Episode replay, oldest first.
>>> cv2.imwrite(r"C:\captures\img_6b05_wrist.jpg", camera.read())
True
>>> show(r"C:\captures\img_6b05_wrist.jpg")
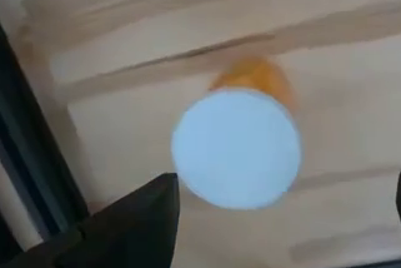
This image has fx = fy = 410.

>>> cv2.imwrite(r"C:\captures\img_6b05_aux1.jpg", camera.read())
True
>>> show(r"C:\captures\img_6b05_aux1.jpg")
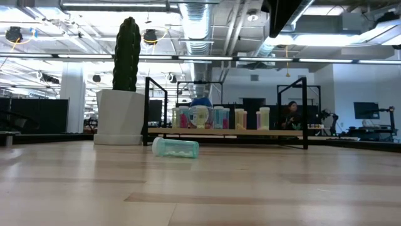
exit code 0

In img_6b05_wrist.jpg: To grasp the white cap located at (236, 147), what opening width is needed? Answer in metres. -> 0.046
